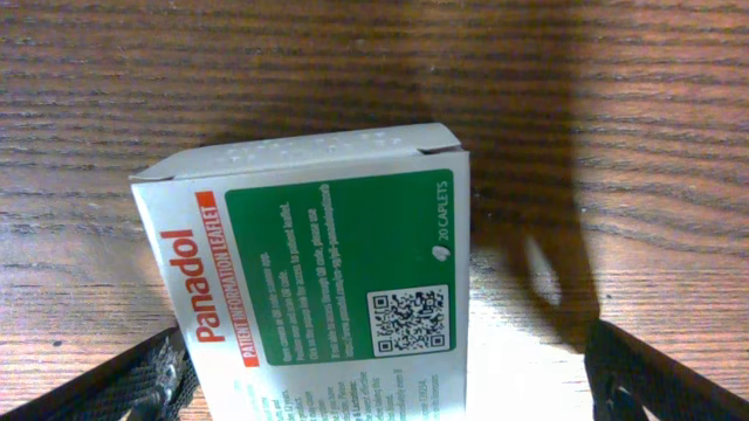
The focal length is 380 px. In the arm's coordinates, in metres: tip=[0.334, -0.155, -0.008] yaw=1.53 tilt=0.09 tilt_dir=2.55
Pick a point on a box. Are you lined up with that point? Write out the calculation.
Box: at (308, 226)
Going straight down, the gripper lands at: (370, 348)
Gap right in the picture ≈ -0.011 m
Gap up in the picture ≈ 0.043 m
Picture right, in the arm's axes = (cos(yaw), sin(yaw)) = (cos(1.53), sin(1.53)) = (0.041, 0.999)
Picture up, in the arm's axes = (-sin(yaw), cos(yaw)) = (-0.999, 0.041)
Move = gap right * picture right + gap up * picture up = -0.011 * (0.041, 0.999) + 0.043 * (-0.999, 0.041) = (-0.043, -0.009) m
Goal = tip + move = (0.334, -0.155) + (-0.043, -0.009) = (0.291, -0.164) m
Length of the move = sqrt((-0.043)^2 + (-0.009)^2) = 0.044 m
Lined up (within 0.02 m)? 0.044 >= 0.02, so no
